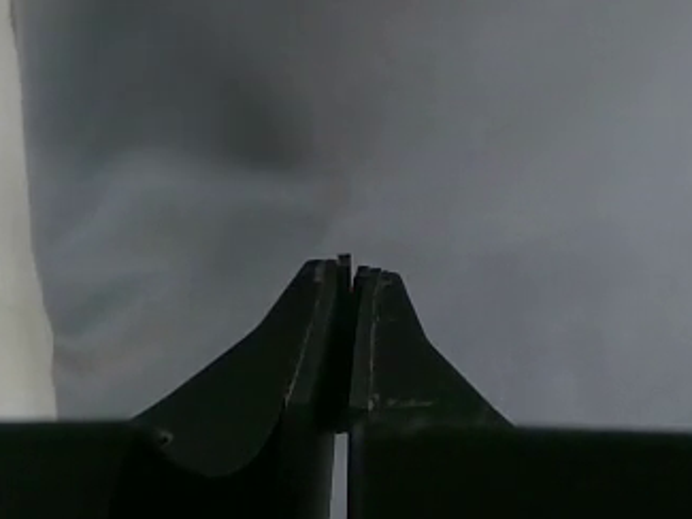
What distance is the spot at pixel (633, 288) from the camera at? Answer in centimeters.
Roughly 22.9 cm
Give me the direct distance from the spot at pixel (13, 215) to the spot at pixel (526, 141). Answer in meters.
Roughly 0.111 m
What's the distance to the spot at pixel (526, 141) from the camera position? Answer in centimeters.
Roughly 18.9 cm
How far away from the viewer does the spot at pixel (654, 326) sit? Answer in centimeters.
Roughly 24.2 cm
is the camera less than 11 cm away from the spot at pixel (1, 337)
No
